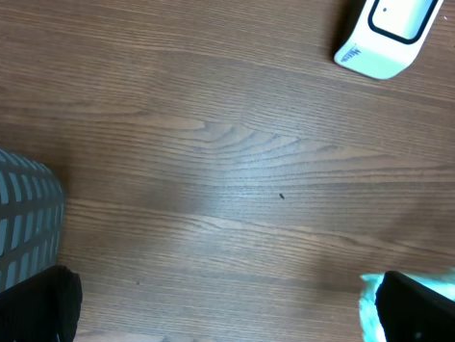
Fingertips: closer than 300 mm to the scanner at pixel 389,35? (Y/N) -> N.
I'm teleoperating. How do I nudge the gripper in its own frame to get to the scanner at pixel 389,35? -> Right 196 mm, then up 58 mm, then forward 340 mm.
